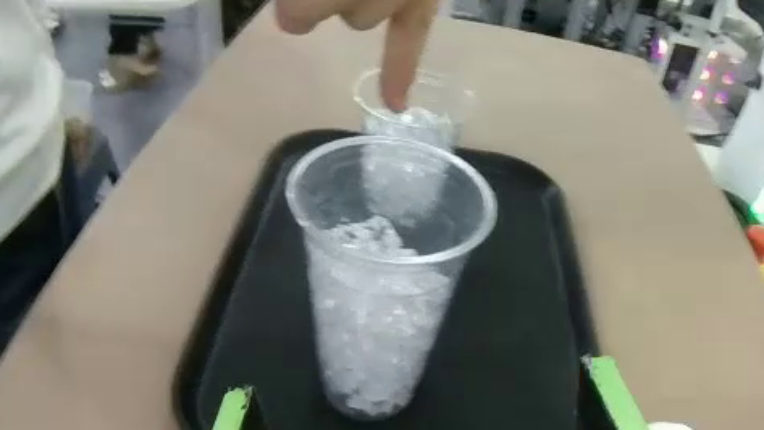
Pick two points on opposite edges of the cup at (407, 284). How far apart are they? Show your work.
Real size ~ 12.6 cm
Opposite edges: (379, 138), (423, 368)
Size in pixels = sqrt((423 - 379)**2 + (368 - 138)**2) = 234 px
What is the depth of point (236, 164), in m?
0.502
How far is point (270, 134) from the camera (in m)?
0.544
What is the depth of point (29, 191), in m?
0.451
